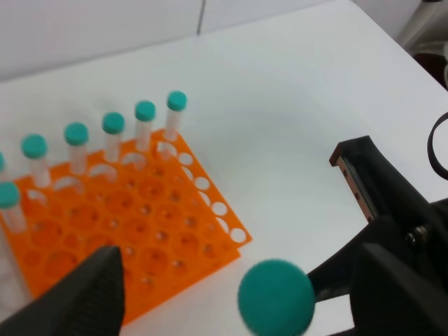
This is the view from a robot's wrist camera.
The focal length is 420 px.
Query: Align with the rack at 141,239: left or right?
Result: left
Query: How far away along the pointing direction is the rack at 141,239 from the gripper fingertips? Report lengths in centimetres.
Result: about 25 centimetres
